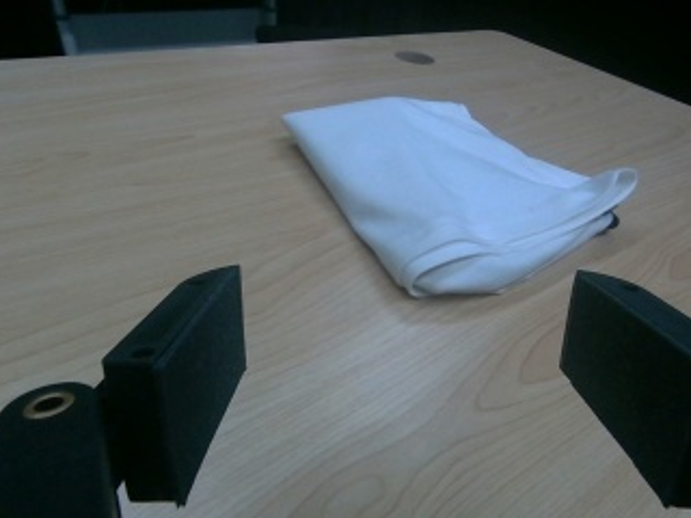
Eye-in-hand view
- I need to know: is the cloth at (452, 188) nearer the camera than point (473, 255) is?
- no
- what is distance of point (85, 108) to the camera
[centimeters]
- about 36.6 cm
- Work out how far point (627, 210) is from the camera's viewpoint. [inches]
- about 13.3 in
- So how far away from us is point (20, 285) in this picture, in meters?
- about 0.220 m
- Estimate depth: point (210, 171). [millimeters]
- about 315 mm
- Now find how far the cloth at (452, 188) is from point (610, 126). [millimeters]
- about 290 mm
